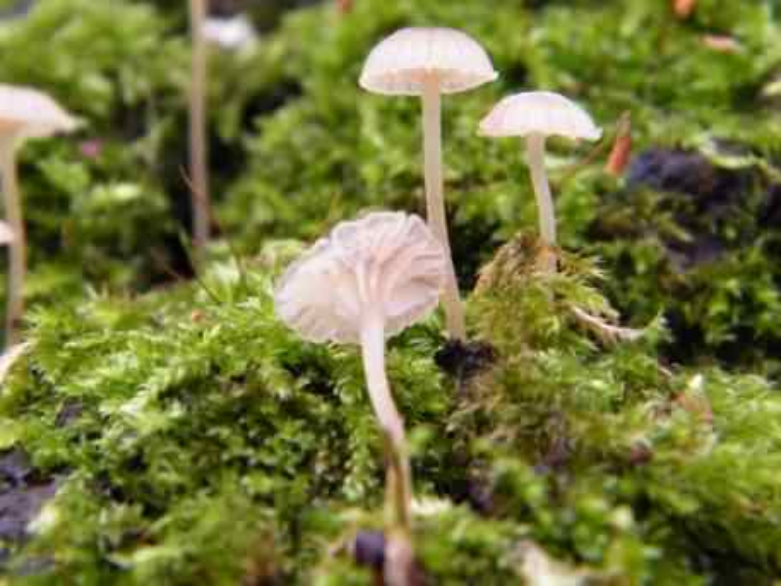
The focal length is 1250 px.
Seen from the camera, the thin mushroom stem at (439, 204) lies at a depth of 10cm.
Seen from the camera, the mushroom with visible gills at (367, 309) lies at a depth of 9cm.
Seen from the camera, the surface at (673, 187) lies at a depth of 13cm.
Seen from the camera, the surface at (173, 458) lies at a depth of 9cm.
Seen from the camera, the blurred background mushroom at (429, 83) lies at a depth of 10cm.
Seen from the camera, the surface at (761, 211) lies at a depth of 13cm.
